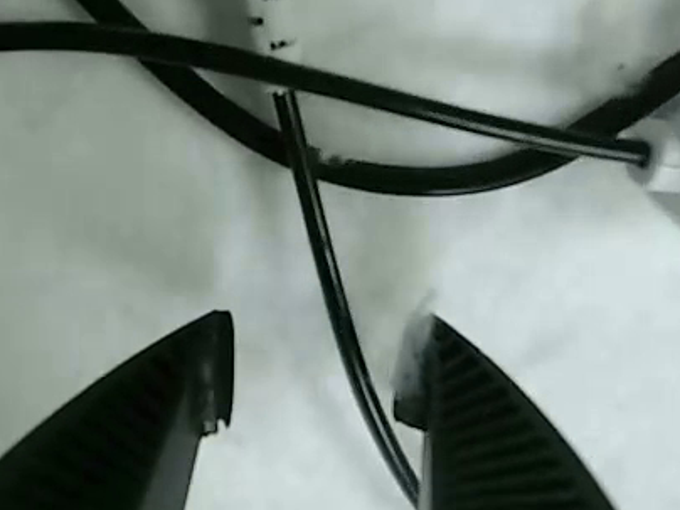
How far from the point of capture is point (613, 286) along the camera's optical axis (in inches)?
5.23

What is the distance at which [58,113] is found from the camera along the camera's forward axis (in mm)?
114

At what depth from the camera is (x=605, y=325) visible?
0.444ft

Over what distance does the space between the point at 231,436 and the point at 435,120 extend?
0.222 ft

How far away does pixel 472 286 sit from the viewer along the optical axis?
0.130 meters

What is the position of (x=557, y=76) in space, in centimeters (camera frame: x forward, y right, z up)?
(11.9, 3.3, 2.7)

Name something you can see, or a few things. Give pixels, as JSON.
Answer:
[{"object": "black cord", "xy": [322, 244]}]

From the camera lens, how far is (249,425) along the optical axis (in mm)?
136

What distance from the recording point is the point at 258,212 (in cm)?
12.2

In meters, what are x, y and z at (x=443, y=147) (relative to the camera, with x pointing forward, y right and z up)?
(0.121, 0.016, 0.017)

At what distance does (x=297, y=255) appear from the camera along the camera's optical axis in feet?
0.412

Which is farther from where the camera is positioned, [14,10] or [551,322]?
[551,322]

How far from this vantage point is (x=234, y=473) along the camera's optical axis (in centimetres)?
14.0

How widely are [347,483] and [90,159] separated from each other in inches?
2.95

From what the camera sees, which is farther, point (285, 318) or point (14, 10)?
point (285, 318)

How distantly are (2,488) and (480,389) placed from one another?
6.6 cm

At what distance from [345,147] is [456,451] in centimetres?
4.9
